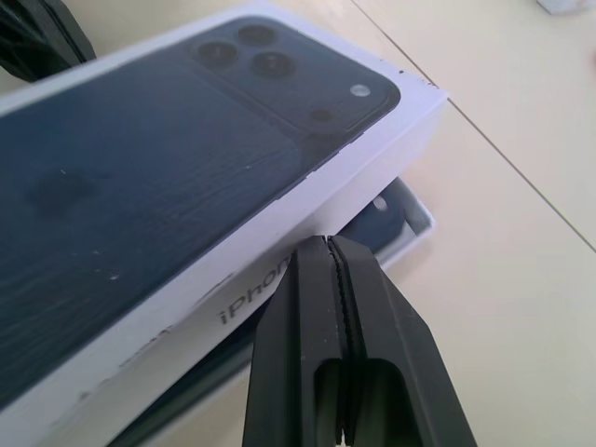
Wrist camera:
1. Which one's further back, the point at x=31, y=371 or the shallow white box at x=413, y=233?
shallow white box at x=413, y=233
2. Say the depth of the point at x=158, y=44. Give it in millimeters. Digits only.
131
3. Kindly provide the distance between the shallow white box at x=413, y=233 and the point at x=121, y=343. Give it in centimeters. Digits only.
11.4
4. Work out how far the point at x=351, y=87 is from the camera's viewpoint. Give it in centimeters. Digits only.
11.8
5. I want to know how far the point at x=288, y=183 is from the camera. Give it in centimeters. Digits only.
9.4
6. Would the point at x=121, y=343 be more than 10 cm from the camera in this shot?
no
